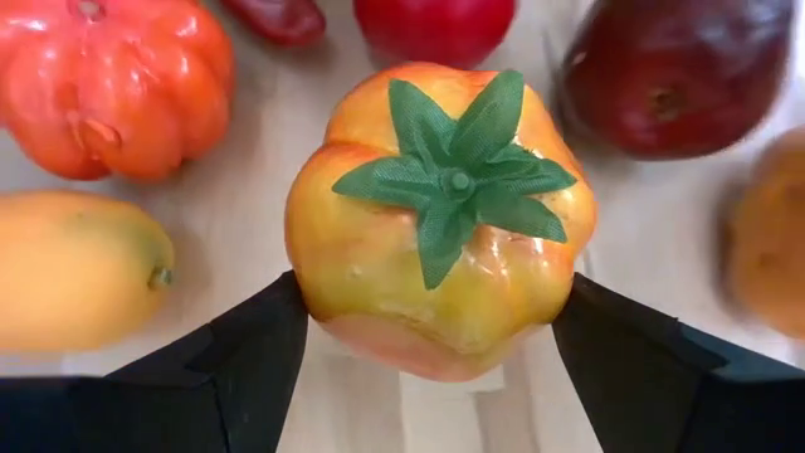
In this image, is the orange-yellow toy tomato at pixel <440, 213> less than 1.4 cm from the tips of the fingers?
no

